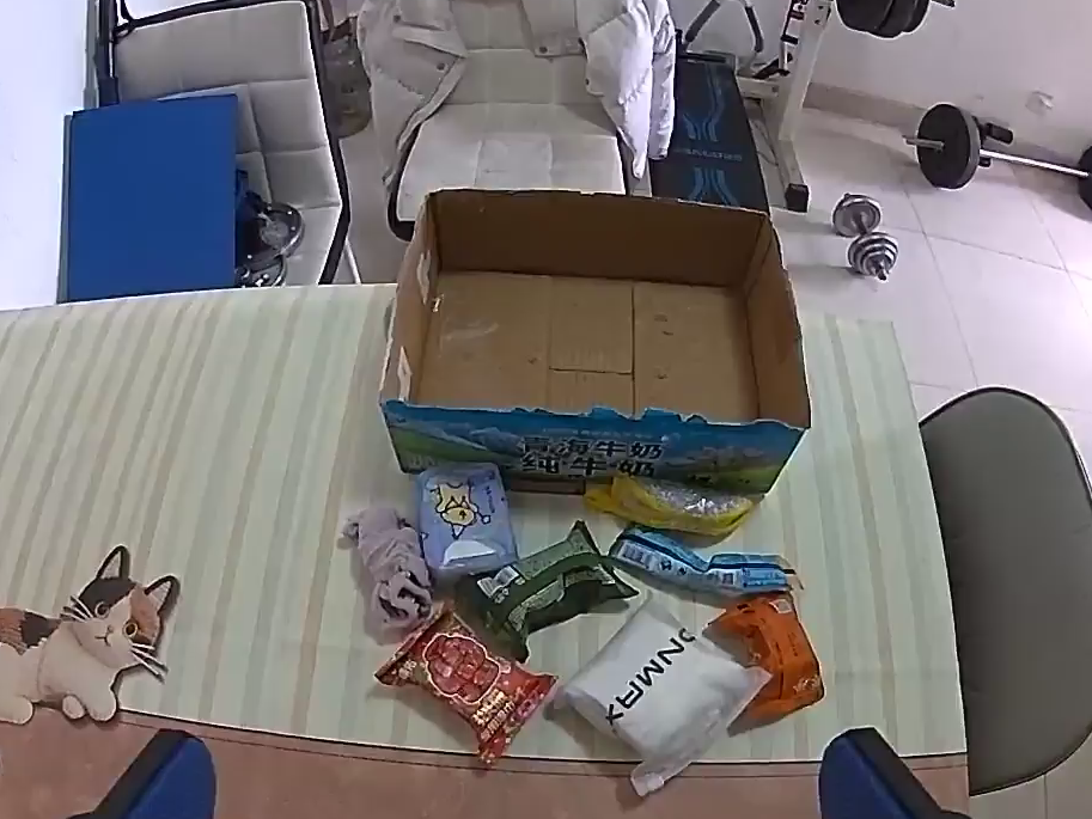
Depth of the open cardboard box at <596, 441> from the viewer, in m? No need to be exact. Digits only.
0.56
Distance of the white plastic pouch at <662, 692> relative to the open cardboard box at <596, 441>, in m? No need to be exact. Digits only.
0.20
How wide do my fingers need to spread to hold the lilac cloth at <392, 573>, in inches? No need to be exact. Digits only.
2
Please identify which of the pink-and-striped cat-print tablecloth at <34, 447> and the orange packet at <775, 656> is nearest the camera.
orange packet
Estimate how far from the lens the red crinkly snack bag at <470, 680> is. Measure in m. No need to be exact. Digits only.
0.55
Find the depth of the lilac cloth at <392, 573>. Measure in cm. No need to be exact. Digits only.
59
